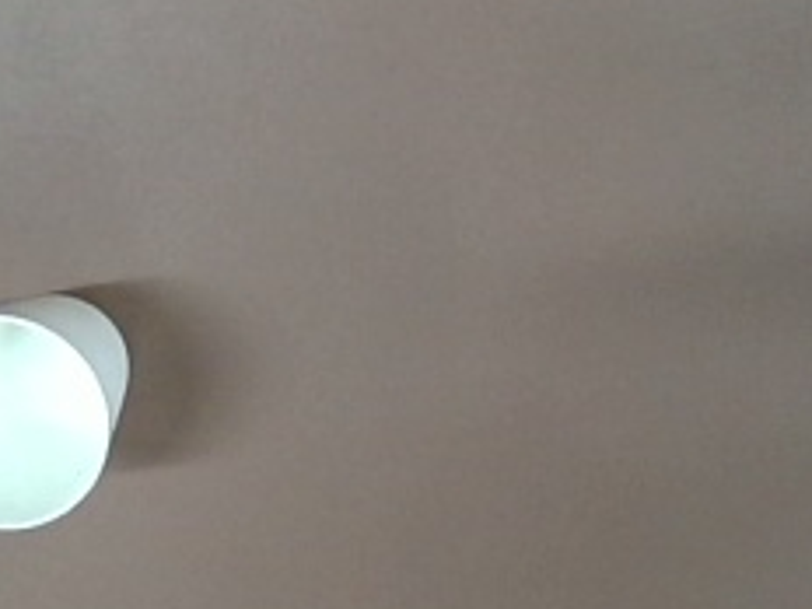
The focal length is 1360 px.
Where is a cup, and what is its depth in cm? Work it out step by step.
Pixel: (8, 393)
Edge pixels: (10, 306), (10, 530)
Apparent size = 530 - 306 = 224 px
True size ≈ 7.9 cm
Depth = focal length × true size / apparent size = 1360 × 7.9 / 224 = 48.0 cm
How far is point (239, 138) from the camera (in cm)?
52.6
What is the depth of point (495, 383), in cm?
53.6
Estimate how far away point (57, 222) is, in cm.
53.7
